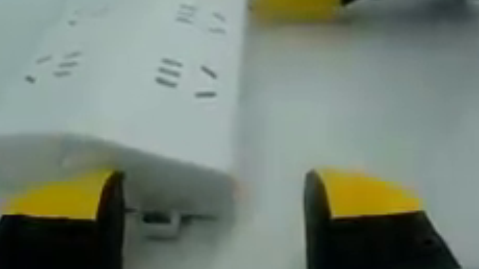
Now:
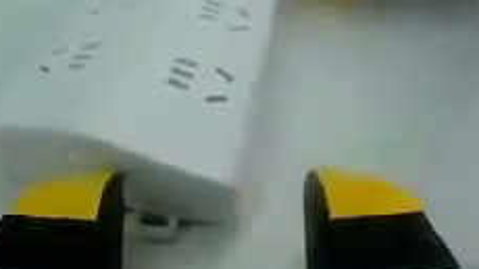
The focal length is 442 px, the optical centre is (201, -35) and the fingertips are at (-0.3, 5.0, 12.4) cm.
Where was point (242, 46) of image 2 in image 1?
[222, 46]
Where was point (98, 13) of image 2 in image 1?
[77, 23]
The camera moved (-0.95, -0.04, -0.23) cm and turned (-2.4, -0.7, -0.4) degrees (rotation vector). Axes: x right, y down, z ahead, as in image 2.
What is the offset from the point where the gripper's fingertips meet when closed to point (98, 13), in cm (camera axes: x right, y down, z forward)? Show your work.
Same point in image 1: (77, 23)
Lens distortion: too large to triangulate
Depth by eye ≈ 16.5 cm
Right of the camera = (x − centre x) × depth / focal length = (98 − 201) × 16.5 / 442 = -3.8 cm
Down from the camera = (y − centre y) × depth / focal length = (13 − (-35)) × 16.5 / 442 = 1.8 cm
From the fingertips = (right, down, depth) − fingertips = (-3.8, 1.8, 16.5) − (-0.3, 5.0, 12.4) = (-3.5, -3.2, 4.1) cm
Between the fingers? no
